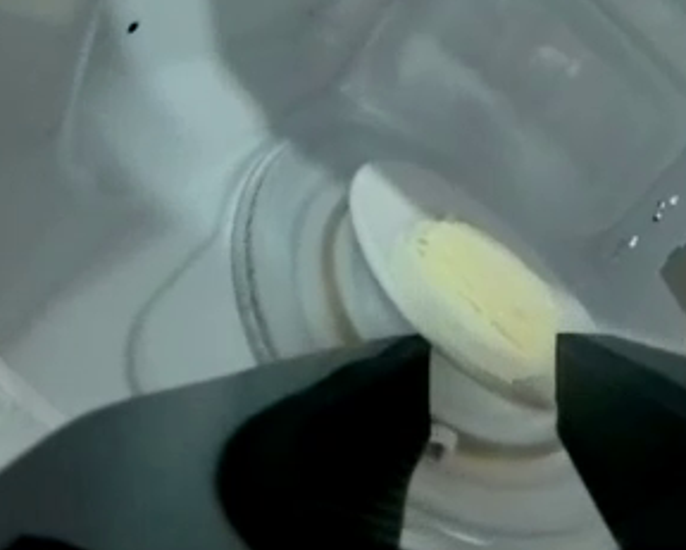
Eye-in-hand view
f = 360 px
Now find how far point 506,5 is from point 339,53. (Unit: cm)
11.4 centimetres
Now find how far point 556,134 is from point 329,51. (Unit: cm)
17.4 centimetres
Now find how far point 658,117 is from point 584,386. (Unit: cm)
25.6 centimetres
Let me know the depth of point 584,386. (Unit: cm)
7.8 centimetres
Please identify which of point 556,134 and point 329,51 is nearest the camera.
point 329,51
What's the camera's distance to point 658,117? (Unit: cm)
18.5 centimetres
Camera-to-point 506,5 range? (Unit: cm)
16.8 centimetres
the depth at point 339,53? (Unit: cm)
19.7 centimetres
